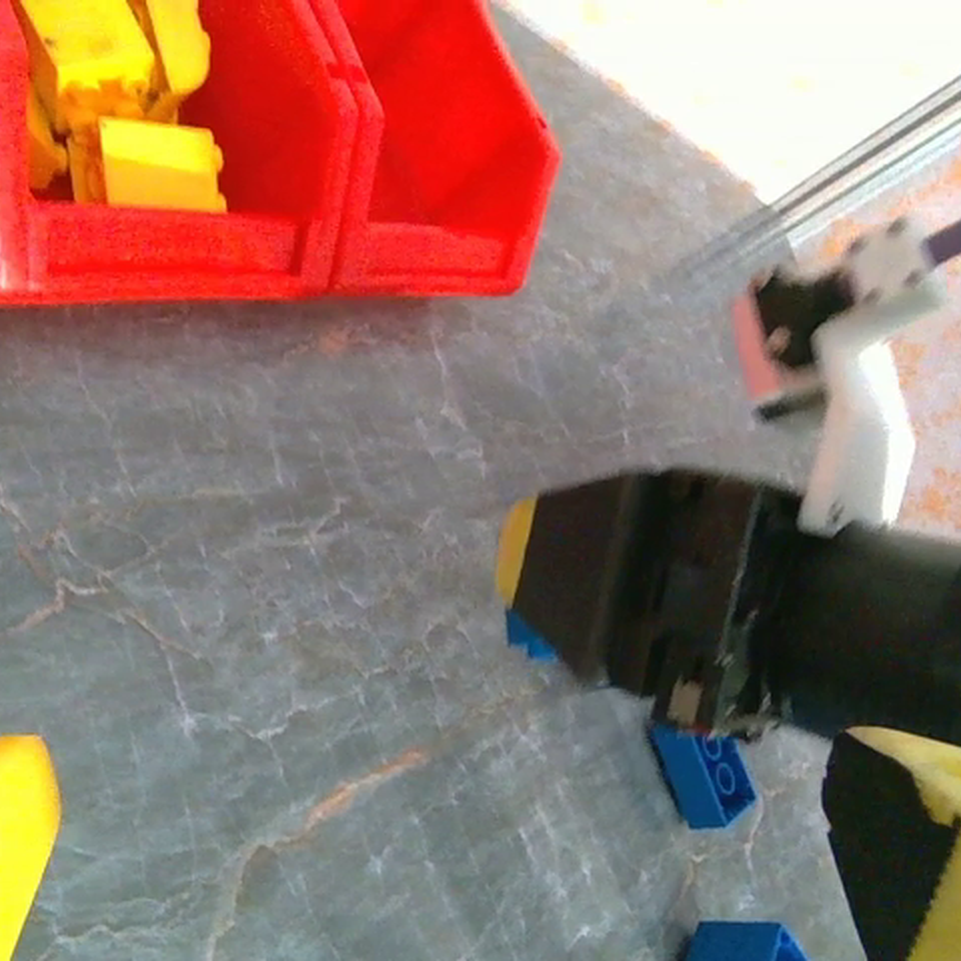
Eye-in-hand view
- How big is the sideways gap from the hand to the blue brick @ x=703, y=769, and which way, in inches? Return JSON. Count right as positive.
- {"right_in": 4.7}
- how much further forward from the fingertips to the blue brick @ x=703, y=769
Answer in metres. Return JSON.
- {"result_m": 0.187}
